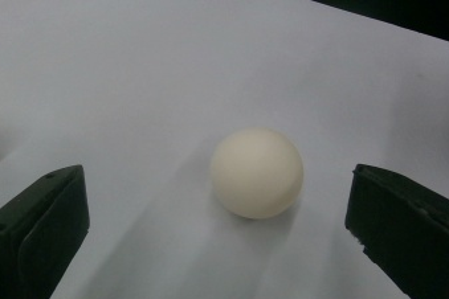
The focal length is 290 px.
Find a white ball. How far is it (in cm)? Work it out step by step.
Pixel: (256, 167)
Edges: (211, 173), (302, 173)
Apparent size = 302 - 211 = 91 px
Actual size ~ 3.8 cm
Depth = focal length * actual size / apparent size = 290 * 3.8 / 91 = 12.1 cm
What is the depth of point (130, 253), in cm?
12.1
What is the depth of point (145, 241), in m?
0.125
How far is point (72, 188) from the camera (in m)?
0.078
